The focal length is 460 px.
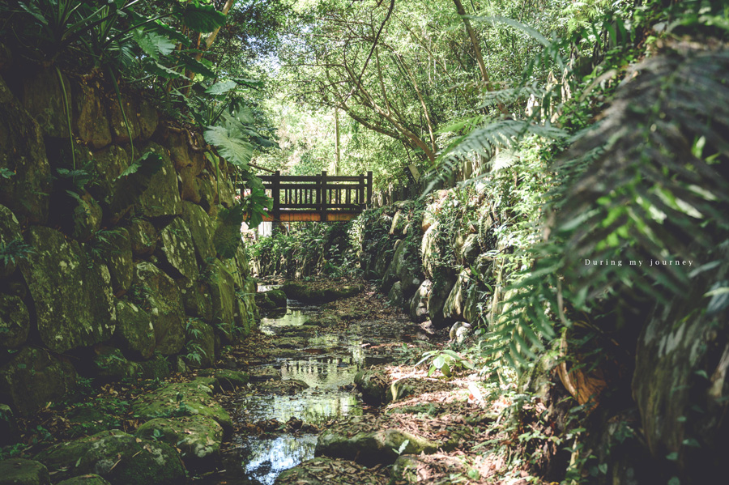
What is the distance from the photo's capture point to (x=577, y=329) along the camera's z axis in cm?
182

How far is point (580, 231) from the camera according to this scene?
2.46 ft

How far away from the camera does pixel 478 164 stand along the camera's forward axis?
541cm

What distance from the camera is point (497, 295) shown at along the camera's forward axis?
11.1 ft

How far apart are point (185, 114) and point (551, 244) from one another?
4985 mm

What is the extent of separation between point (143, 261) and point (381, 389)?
2476 mm

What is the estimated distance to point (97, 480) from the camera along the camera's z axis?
7.23 feet

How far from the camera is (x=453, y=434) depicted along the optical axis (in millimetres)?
2713

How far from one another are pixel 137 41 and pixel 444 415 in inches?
140

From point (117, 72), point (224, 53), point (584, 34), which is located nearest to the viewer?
point (584, 34)

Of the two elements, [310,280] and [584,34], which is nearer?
[584,34]

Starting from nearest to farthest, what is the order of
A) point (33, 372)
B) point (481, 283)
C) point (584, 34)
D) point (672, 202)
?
point (672, 202), point (584, 34), point (33, 372), point (481, 283)

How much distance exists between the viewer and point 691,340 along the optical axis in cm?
120

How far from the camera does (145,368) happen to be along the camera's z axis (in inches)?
153

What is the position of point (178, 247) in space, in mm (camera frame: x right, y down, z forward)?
(-1910, 50, 4758)

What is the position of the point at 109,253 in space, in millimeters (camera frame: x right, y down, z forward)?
(-2095, 93, 3809)

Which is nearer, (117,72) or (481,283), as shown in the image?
(117,72)

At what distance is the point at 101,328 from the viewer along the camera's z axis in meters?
3.49

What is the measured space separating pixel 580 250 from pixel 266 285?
12.6 meters

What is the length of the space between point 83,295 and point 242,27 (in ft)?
19.5

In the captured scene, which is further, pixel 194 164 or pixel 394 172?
pixel 394 172

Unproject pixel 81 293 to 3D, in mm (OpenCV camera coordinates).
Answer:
(-2056, 371, 3363)

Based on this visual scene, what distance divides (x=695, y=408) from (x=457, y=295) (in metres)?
4.53
